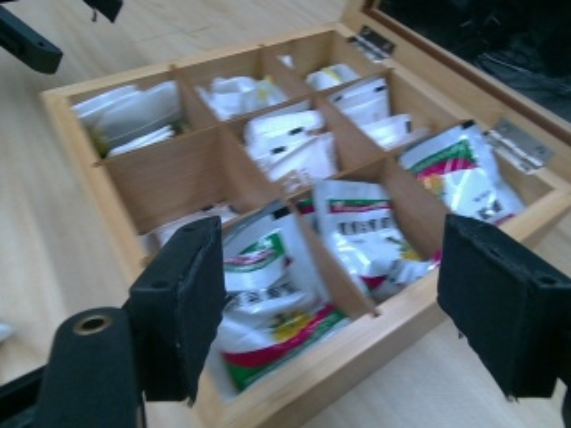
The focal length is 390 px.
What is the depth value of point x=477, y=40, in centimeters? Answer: 167.7cm
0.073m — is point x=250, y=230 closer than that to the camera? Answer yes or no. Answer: no
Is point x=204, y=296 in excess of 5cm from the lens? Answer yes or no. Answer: yes
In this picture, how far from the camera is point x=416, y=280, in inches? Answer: 6.6in
